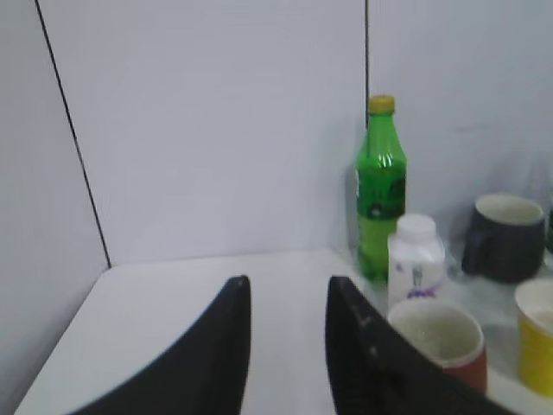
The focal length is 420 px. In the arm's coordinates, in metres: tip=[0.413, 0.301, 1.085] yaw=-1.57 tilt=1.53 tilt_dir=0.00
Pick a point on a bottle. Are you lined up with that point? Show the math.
Bottle: at (381, 166)
Going straight down, the gripper lands: below the picture
Gap right in the picture ≈ 0.117 m
Gap up in the picture ≈ 0.386 m
Picture right, in the arm's axes = (cos(yaw), sin(yaw)) = (cos(-1.57), sin(-1.57)) = (0.001, -1.000)
Picture up, in the arm's axes = (-sin(yaw), cos(yaw)) = (1.000, 0.001)
Move = gap right × picture right + gap up × picture up = 0.117 × (0.001, -1.000) + 0.386 × (1.000, 0.001) = (0.386, -0.117) m
New position = tip + move = (0.413, 0.301) + (0.386, -0.117) = (0.799, 0.184) m
Length of the move = √(0.386² + (-0.117)²) = 0.403 m
Lined up (within 0.02 m)? 0.403 ≥ 0.02, so no
